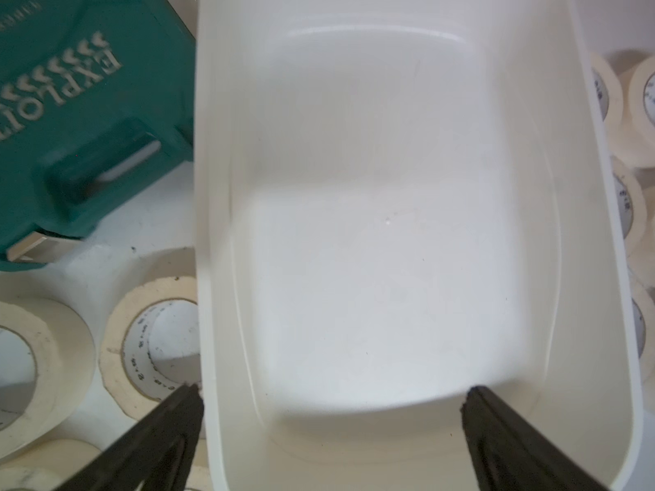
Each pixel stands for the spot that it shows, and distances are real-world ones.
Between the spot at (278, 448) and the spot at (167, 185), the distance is 26.1 cm.
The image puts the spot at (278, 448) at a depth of 25.2 cm.
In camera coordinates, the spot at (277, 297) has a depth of 27.6 cm.
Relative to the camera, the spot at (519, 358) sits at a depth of 27.7 cm.
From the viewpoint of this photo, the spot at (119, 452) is 6.6 cm away.
